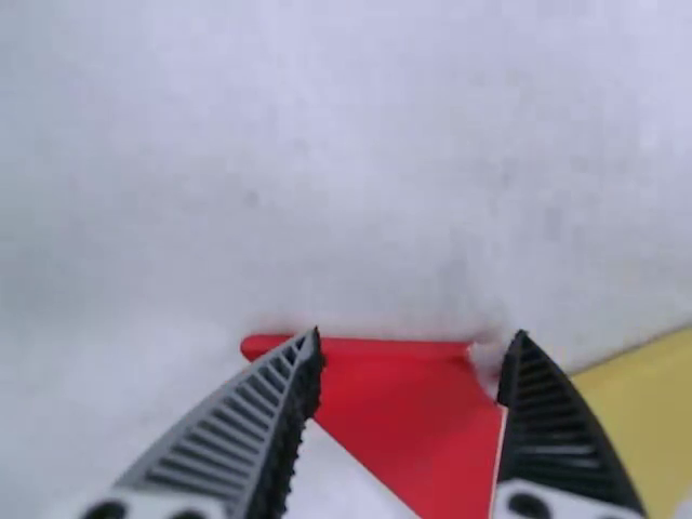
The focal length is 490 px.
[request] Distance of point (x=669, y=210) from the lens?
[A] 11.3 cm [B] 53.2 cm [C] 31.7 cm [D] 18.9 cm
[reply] [A]
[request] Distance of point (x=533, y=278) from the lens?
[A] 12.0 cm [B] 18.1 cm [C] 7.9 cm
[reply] [A]
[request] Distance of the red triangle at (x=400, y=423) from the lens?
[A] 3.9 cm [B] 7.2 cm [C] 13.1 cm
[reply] [C]
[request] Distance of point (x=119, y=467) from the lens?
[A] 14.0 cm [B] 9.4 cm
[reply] [A]
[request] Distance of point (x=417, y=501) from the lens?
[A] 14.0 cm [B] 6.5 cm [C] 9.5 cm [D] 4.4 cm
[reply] [A]
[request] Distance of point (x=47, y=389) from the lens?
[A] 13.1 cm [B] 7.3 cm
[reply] [A]
